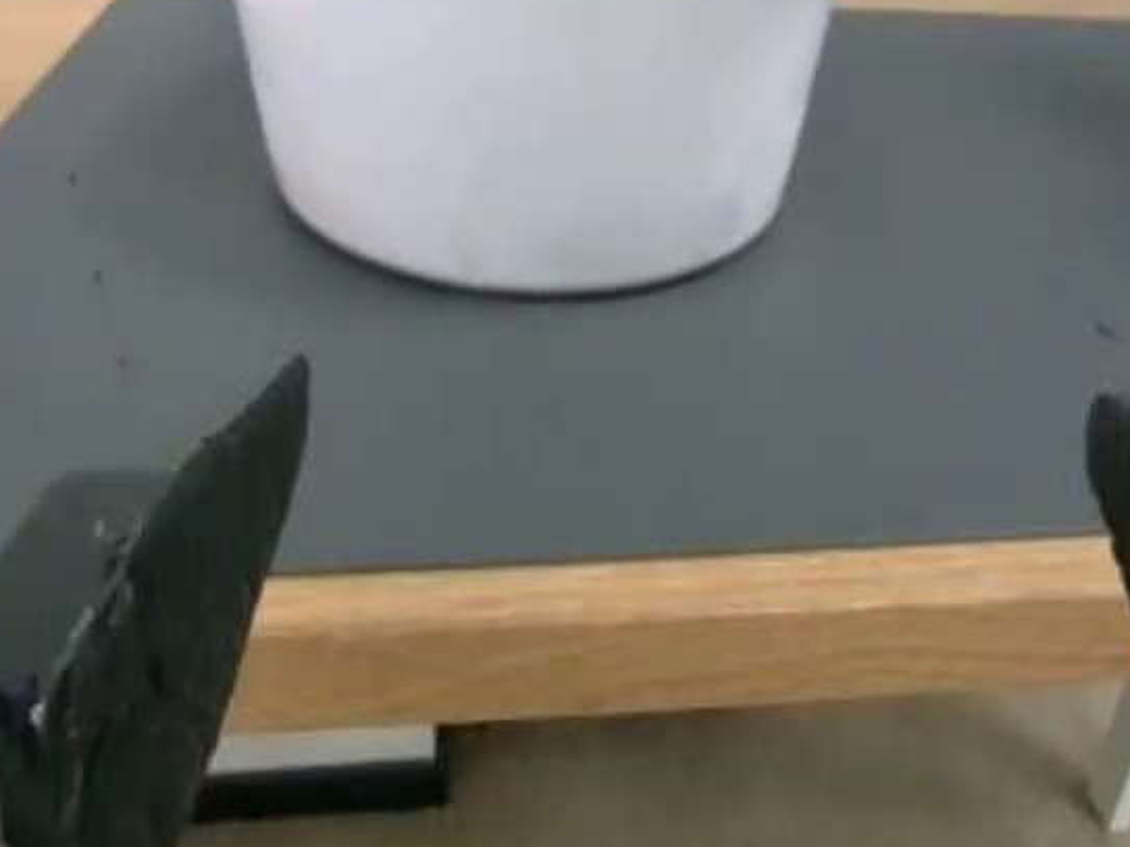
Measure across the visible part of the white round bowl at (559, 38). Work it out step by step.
Physical span ≈ 18.6 cm
Edge pixels: (239, 19), (816, 55)
Apparent span = √((816 − 239)² + (55 − 19)²) = 578 px
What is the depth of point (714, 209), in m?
0.338
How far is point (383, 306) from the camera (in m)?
0.323
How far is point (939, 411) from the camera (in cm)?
30.0
